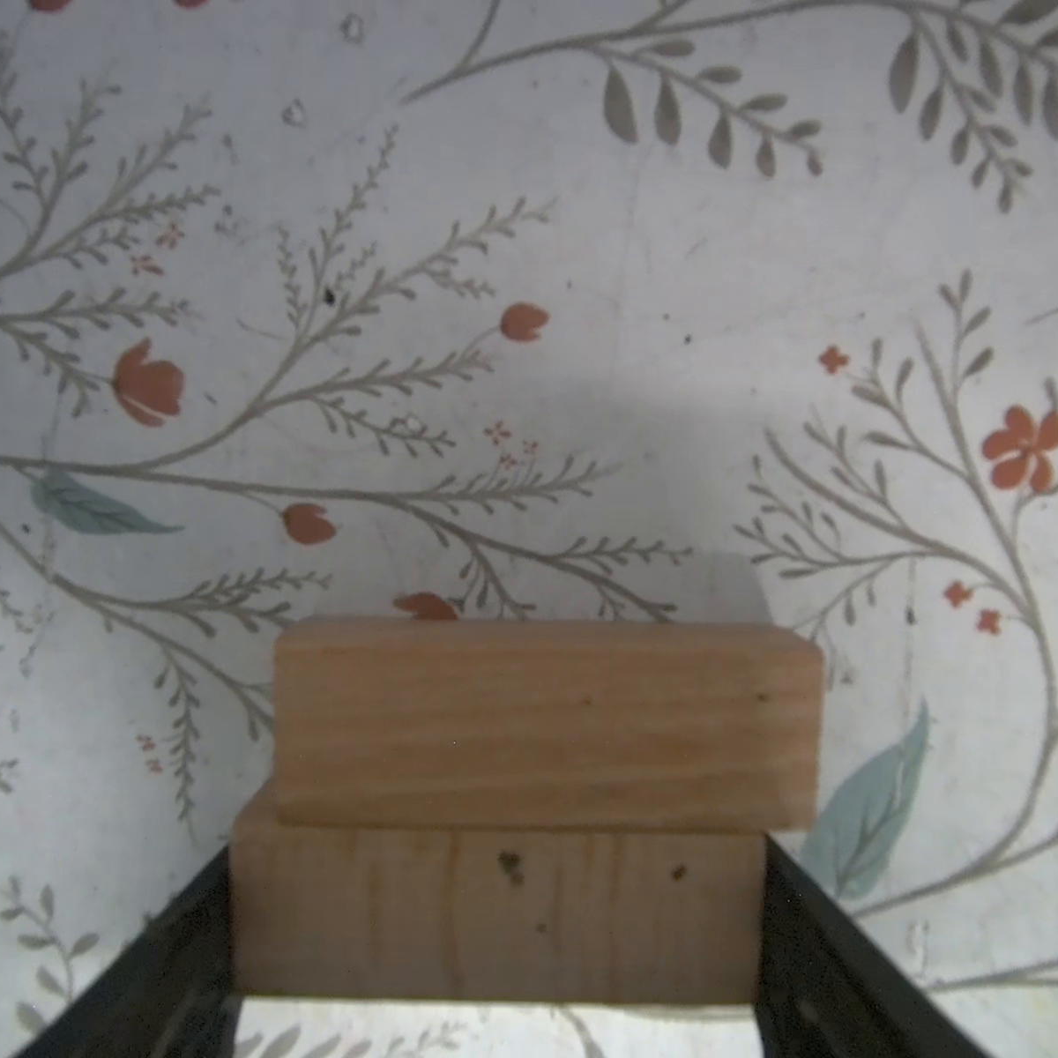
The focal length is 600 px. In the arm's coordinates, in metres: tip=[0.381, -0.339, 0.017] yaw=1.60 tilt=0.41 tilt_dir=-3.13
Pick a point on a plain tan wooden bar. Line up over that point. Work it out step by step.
Plain tan wooden bar: at (497, 915)
Going straight down, the gripper lands at: (492, 873)
Gap right in the image ≈ 0.001 m
Gap up in the image ≈ 0.001 m
Image right, in the arm's axes = (cos(yaw), sin(yaw)) = (cos(1.60), sin(1.60)) = (-0.029, 1.000)
Image up, in the arm's axes = (-sin(yaw), cos(yaw)) = (-1.000, -0.029)
Move = gap right × image right + gap up × image up = 0.001 × (-0.029, 1.000) + 0.001 × (-1.000, -0.029) = (-0.001, 0.001) m
Target = tip + move = (0.381, -0.339) + (-0.001, 0.001) = (0.380, -0.338) m
Distance to move = √((-0.001)² + 0.001²) = 0.001 m
Lined up before moving (within 0.02 m)? 0.001 < 0.02, so yes
